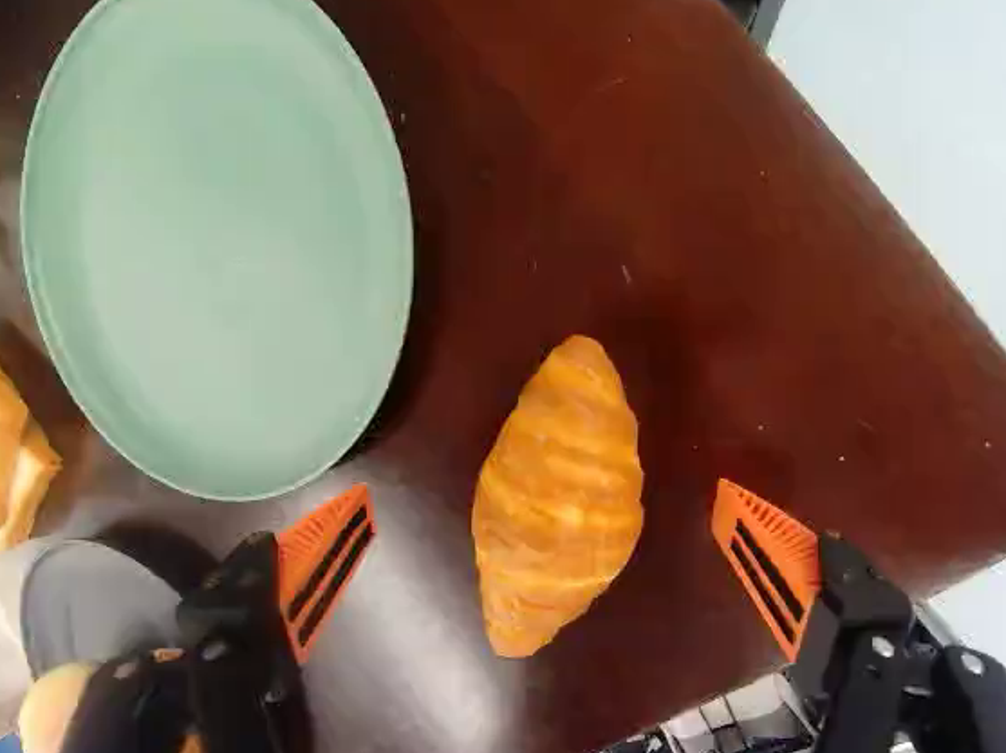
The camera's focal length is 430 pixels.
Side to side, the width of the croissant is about 2.6 in.
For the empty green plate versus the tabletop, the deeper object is the empty green plate.
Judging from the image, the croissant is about 4.6 in long.
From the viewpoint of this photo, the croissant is 6.1 in away.
